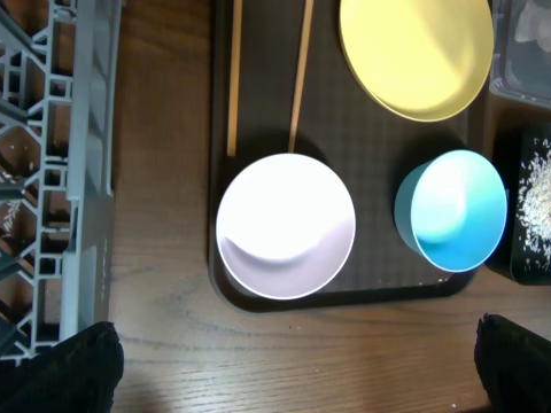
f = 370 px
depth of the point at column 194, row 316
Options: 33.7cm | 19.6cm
33.7cm
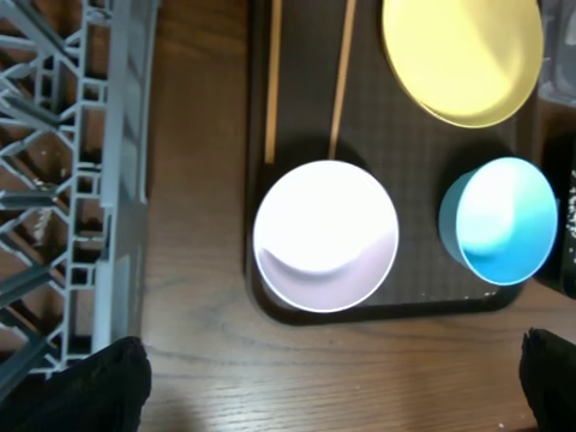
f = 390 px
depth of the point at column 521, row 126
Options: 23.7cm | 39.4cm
39.4cm
